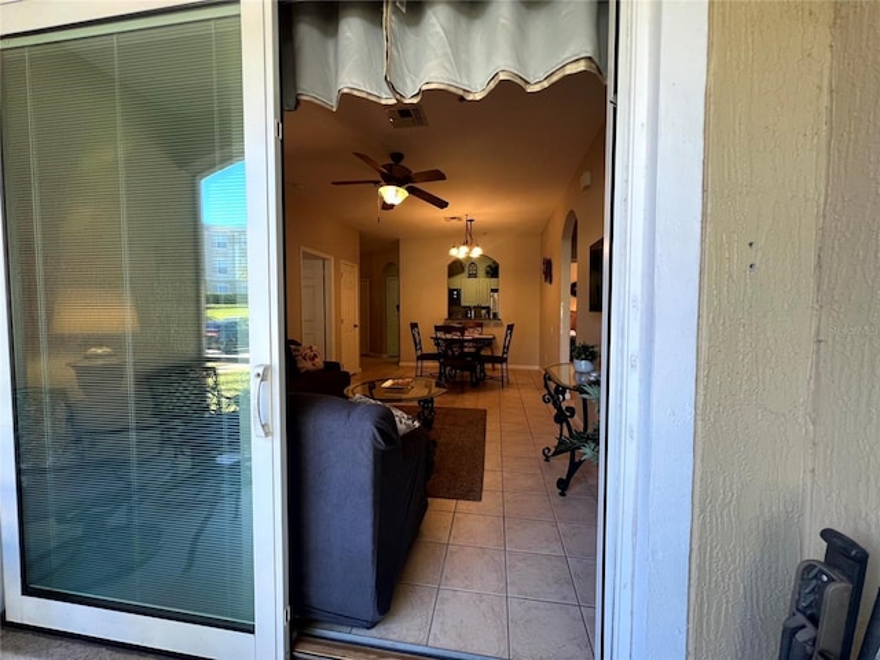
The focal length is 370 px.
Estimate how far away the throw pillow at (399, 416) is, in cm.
197.9
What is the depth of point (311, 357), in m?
4.236
